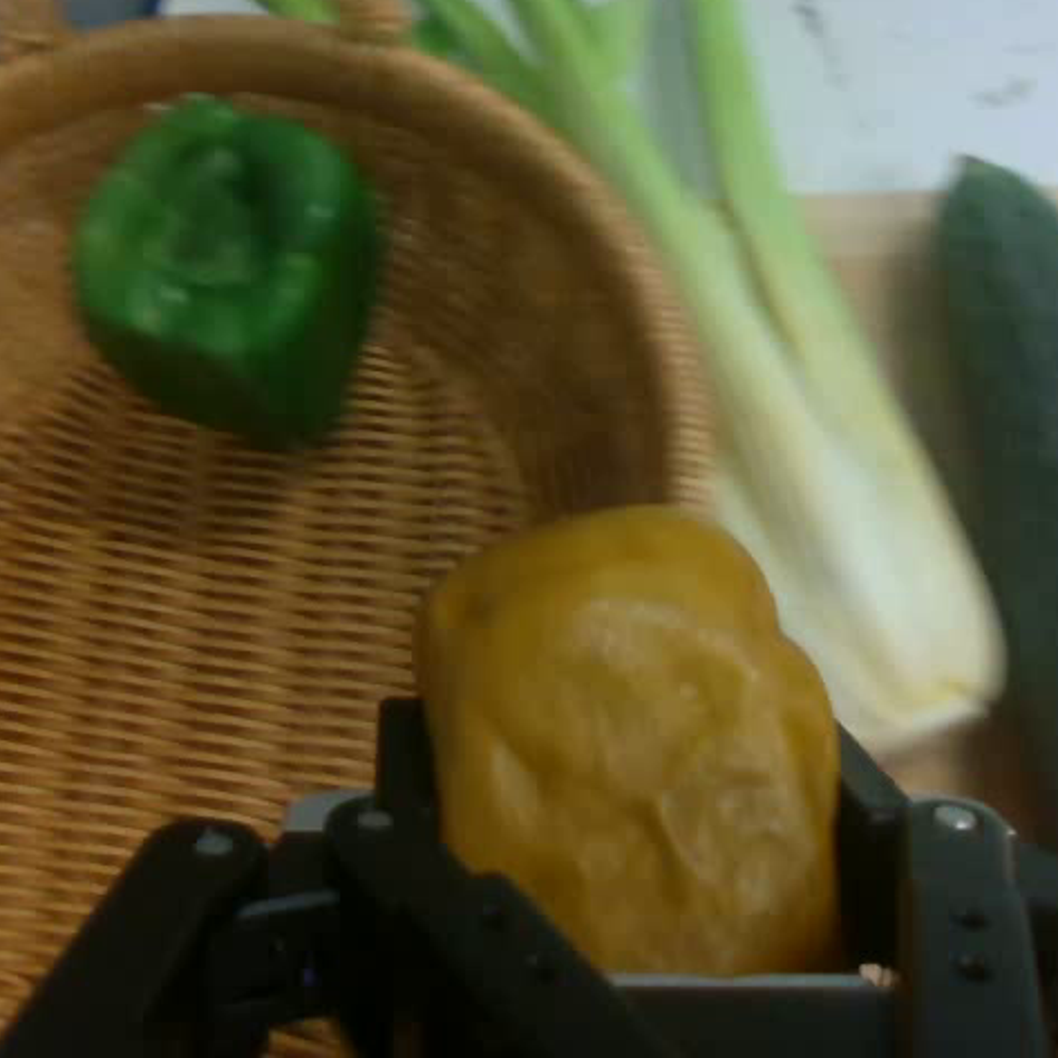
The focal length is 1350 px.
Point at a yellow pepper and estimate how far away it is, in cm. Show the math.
Position in the image: (636, 734)
Opposite edges: (436, 758), (835, 731)
Apparent size = √((835 - 436)² + (758 - 731)²) = 400 px
Real size ≈ 4.4 cm
Distance = focal length × real size / apparent size = 1350 × 4.4 / 400 = 14.9 cm
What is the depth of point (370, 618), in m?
0.371
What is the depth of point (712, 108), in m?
0.382
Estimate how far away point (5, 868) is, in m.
0.370
